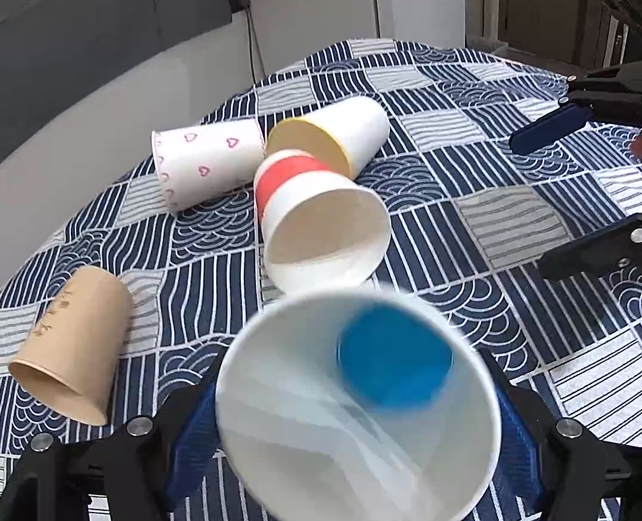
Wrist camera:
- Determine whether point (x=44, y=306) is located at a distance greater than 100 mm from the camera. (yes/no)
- yes
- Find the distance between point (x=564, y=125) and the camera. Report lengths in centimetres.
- Point (x=564, y=125) sits about 17.6 cm away.
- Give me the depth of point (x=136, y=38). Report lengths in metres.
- It's 0.735 m away.
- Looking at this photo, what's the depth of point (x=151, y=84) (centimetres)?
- It's about 83.9 cm away.
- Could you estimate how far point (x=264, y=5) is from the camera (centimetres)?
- Roughly 89.7 cm from the viewpoint.
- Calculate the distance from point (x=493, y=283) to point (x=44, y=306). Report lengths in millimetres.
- The distance is about 364 mm.
